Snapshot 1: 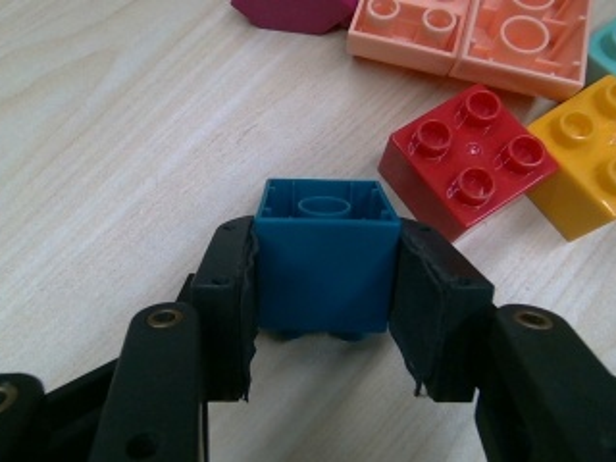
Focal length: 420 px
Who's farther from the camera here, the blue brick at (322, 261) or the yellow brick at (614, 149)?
The yellow brick.
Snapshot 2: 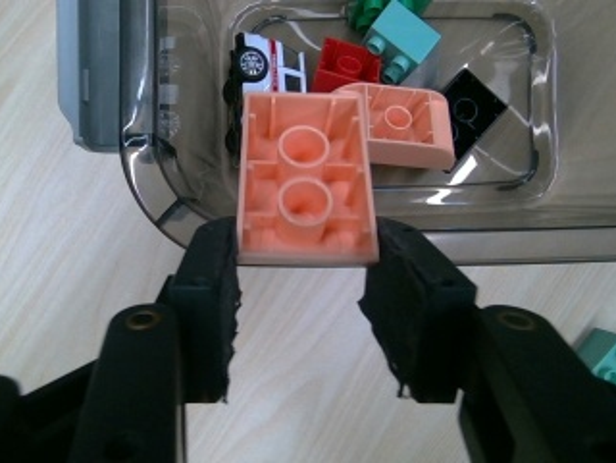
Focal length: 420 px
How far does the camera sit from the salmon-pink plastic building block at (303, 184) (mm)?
101 millimeters.
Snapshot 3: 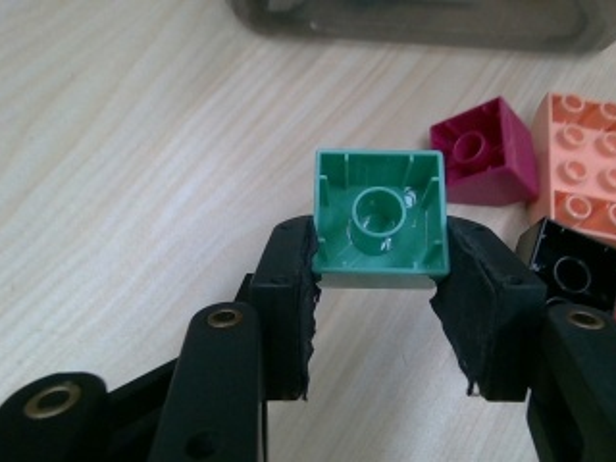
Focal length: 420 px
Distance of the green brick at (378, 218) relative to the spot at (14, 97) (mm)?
174 millimeters.
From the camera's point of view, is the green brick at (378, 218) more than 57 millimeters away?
Yes.
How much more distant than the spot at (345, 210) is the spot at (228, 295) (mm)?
42 millimeters.
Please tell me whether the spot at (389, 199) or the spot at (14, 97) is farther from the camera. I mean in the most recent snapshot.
The spot at (14, 97).
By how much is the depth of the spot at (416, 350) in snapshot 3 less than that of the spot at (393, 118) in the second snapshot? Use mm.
51 millimeters.
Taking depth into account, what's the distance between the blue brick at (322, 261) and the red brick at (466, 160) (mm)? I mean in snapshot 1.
50 millimeters.
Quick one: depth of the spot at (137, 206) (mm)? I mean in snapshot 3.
171 millimeters.
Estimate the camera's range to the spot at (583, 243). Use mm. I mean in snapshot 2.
126 millimeters.
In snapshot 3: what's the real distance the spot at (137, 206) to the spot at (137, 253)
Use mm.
19 millimeters.
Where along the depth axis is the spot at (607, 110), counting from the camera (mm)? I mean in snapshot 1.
113 millimeters.
